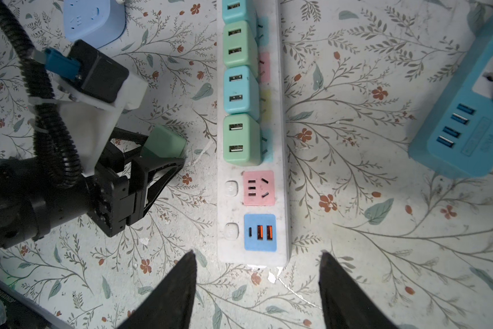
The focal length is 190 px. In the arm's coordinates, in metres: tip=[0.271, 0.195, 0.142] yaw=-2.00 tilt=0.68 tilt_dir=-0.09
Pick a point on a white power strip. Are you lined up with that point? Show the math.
White power strip: at (232, 233)
Going straight down, the gripper lands at: (282, 225)
Offset right in the picture ≈ -0.053 m
Offset up in the picture ≈ -0.009 m
Picture right, in the arm's axes = (cos(yaw), sin(yaw)) = (cos(-2.00), sin(-2.00)) = (-0.416, -0.909)
Picture up, in the arm's axes = (-sin(yaw), cos(yaw)) = (0.909, -0.416)
Move = offset right × picture right + offset up × picture up = -0.053 × (-0.416, -0.909) + (-0.009) × (0.909, -0.416) = (0.014, 0.052) m
New position = tip + move = (0.271, 0.195) + (0.014, 0.052) = (0.285, 0.247) m
Length of the move = √(0.014² + 0.052²) = 0.054 m
Lined up (within 0.02 m)? 0.054 ≥ 0.02, so no
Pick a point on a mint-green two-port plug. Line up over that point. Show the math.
Mint-green two-port plug: at (240, 48)
Going straight down, the gripper lands at: (282, 225)
Offset right in the picture ≈ -0.028 m
Offset up in the picture ≈ 0.153 m
Picture right, in the arm's axes = (cos(yaw), sin(yaw)) = (cos(-2.00), sin(-2.00)) = (-0.416, -0.909)
Picture up, in the arm's axes = (-sin(yaw), cos(yaw)) = (0.909, -0.416)
Move = offset right × picture right + offset up × picture up = -0.028 × (-0.416, -0.909) + 0.153 × (0.909, -0.416) = (0.151, -0.038) m
New position = tip + move = (0.271, 0.195) + (0.151, -0.038) = (0.422, 0.157) m
Length of the move = √(0.151² + (-0.038)²) = 0.156 m
Already lined up (within 0.02 m)? 0.156 ≥ 0.02, so no
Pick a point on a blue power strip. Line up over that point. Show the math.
Blue power strip: at (466, 131)
Going straight down, the gripper lands at: (282, 225)
Offset right in the picture ≈ 0.160 m
Offset up in the picture ≈ 0.078 m
Picture right, in the arm's axes = (cos(yaw), sin(yaw)) = (cos(-2.00), sin(-2.00)) = (-0.416, -0.909)
Picture up, in the arm's axes = (-sin(yaw), cos(yaw)) = (0.909, -0.416)
Move = offset right × picture right + offset up × picture up = 0.160 × (-0.416, -0.909) + 0.078 × (0.909, -0.416) = (0.004, -0.178) m
New position = tip + move = (0.271, 0.195) + (0.004, -0.178) = (0.275, 0.017) m
Length of the move = √(0.004² + (-0.178)²) = 0.178 m
Already lined up (within 0.02 m)? 0.178 ≥ 0.02, so no
